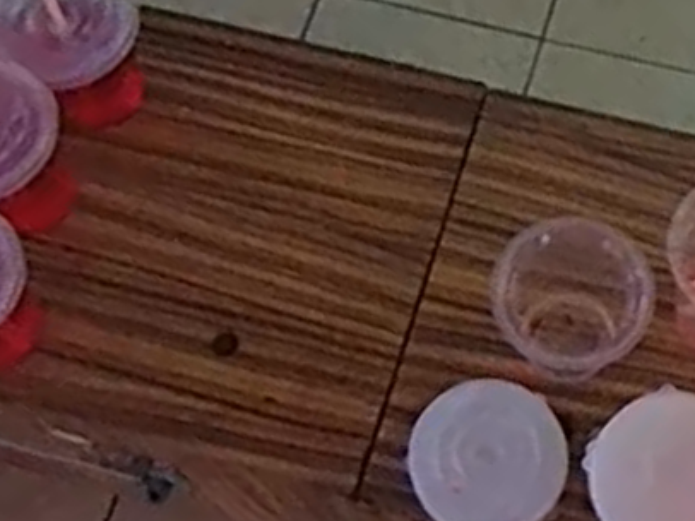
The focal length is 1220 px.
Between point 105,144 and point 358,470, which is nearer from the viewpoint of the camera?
point 358,470

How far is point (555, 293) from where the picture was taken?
735 millimetres

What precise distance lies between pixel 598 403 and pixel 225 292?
24.8 centimetres

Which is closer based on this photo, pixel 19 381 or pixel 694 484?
pixel 694 484

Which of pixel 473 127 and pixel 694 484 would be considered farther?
pixel 473 127

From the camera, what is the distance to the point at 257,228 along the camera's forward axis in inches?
31.94

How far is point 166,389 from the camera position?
77.8 centimetres

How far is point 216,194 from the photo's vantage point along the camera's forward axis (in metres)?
0.821

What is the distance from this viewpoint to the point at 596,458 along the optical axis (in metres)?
0.698

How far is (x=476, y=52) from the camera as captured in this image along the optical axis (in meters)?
1.493

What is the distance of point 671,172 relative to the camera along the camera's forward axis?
771 mm

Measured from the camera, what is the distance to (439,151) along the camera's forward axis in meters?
0.810

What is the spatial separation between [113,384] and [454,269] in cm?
22.5

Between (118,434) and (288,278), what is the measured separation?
14.4 cm

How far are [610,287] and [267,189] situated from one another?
24.0cm

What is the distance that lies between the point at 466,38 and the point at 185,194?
76.1 cm

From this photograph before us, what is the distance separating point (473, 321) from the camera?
0.768 meters

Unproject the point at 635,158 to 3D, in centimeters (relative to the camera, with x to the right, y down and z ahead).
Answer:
(18.9, -6.7, 78.4)

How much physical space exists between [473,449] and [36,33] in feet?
1.228

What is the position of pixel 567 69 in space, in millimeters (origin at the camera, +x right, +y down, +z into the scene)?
(269, -234, 1467)

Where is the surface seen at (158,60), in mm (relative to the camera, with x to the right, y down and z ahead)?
(-128, -136, 847)
